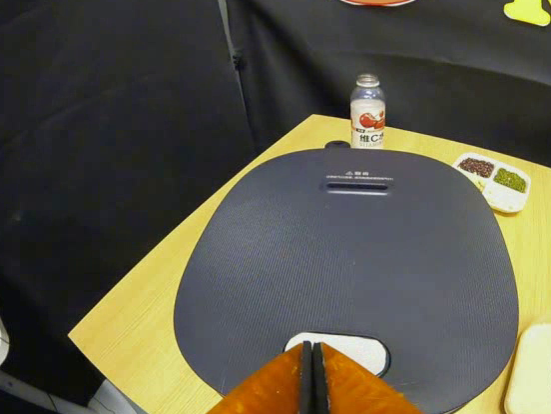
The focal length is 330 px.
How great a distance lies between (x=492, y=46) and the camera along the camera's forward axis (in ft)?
1.528

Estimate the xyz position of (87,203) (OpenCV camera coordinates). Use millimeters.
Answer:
(-511, -16, 754)

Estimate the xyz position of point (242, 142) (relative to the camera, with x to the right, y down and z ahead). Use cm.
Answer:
(-11.3, -23.9, 102.6)

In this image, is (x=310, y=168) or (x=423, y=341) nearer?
(x=423, y=341)

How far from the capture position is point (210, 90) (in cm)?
87.1

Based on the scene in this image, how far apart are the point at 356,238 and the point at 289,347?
89 millimetres

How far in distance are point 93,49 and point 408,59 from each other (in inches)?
29.16

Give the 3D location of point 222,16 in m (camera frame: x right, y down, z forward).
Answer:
(-0.177, -0.629, 0.771)

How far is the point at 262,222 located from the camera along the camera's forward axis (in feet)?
0.715

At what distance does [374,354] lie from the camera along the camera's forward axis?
13.0 centimetres

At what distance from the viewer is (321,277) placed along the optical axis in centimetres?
17.6

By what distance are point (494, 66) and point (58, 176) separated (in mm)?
1044

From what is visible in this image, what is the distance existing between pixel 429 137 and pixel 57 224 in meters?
0.929

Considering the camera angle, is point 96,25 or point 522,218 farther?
point 96,25

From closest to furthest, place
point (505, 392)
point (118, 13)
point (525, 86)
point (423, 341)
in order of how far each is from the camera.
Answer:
point (423, 341) → point (505, 392) → point (525, 86) → point (118, 13)

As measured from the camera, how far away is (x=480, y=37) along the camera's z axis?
0.470 m

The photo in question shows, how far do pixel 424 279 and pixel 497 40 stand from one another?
643mm

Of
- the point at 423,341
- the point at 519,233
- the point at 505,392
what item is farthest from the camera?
the point at 519,233

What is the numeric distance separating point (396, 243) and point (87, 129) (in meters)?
0.791

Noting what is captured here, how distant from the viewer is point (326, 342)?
140mm

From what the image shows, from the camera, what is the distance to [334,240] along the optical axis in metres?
0.196

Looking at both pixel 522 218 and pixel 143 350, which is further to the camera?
pixel 522 218

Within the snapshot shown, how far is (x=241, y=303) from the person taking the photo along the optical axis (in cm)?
17.0
